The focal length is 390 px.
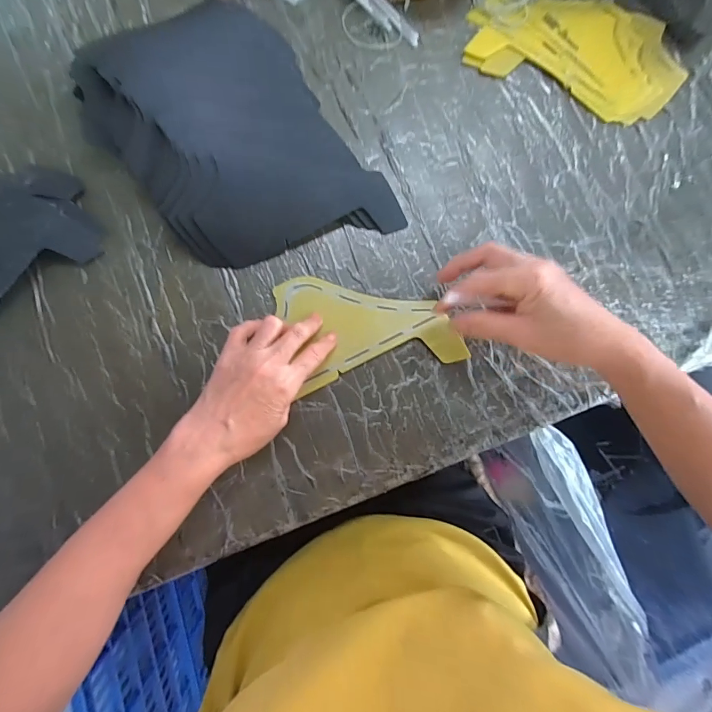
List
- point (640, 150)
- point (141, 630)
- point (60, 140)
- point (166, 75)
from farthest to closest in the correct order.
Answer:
1. point (141, 630)
2. point (640, 150)
3. point (60, 140)
4. point (166, 75)

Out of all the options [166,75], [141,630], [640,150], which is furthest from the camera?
[141,630]

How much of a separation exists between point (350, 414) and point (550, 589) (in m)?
0.498

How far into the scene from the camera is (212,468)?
0.291 m

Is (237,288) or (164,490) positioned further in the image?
(237,288)

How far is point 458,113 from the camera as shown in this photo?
15.76 inches

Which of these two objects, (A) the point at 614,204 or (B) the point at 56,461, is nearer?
(B) the point at 56,461

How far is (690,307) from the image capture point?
39.8 cm

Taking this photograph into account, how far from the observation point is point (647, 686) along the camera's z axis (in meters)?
0.550

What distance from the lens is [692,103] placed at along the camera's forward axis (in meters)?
0.414

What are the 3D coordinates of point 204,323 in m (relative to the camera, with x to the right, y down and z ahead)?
(-0.151, -0.033, 0.366)

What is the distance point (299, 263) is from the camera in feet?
1.241

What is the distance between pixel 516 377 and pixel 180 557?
0.344m

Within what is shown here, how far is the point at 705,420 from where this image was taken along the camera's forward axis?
0.946 feet

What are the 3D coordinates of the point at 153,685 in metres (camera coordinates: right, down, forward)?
(-0.336, 0.534, 0.665)

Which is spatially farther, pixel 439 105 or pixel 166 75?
pixel 439 105

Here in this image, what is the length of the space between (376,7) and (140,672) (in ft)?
3.239

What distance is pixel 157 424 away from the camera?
35.5 cm

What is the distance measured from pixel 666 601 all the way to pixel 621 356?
0.540 metres

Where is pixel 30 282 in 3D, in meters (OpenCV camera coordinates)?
(-0.321, -0.072, 0.346)

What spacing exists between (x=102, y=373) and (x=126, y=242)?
13.1 centimetres

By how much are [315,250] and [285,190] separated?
66mm

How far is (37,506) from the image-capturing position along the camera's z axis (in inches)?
13.37
